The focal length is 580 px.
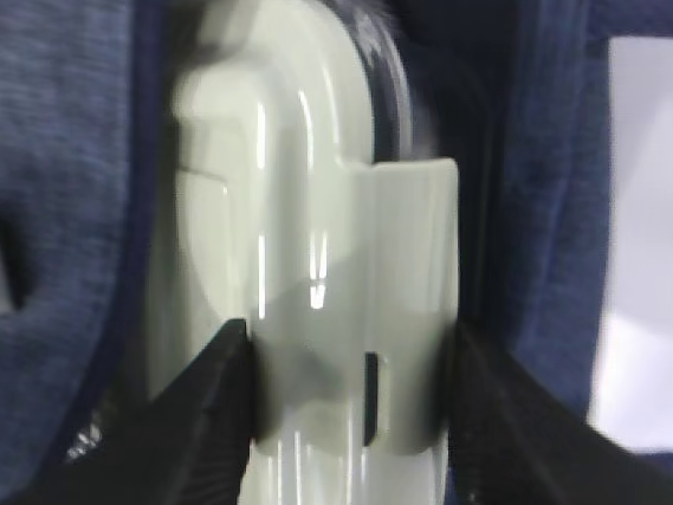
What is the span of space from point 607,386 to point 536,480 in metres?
0.20

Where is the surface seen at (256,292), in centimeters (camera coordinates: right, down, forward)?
(-1.4, 0.7, 10.3)

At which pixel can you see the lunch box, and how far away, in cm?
[316, 209], 9.5 cm

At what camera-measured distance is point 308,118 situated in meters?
0.09

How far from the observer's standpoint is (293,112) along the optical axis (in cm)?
9.3

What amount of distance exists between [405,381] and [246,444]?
1.20 inches

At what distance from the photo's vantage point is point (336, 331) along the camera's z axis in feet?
0.32

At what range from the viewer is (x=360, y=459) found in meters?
0.10

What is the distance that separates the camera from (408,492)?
4.15 inches

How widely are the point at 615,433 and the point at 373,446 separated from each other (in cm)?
18.2

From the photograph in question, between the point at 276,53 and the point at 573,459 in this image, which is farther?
the point at 276,53

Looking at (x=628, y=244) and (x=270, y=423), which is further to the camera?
(x=628, y=244)

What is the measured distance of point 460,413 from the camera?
0.10m

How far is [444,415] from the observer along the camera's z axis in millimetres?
109

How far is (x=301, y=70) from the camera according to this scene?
0.09m

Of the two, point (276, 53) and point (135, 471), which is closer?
point (135, 471)

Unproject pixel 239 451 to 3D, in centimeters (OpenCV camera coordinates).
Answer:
(-1.6, 3.3, 10.0)

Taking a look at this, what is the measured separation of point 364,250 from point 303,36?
0.04 meters

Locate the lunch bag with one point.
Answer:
(57,149)
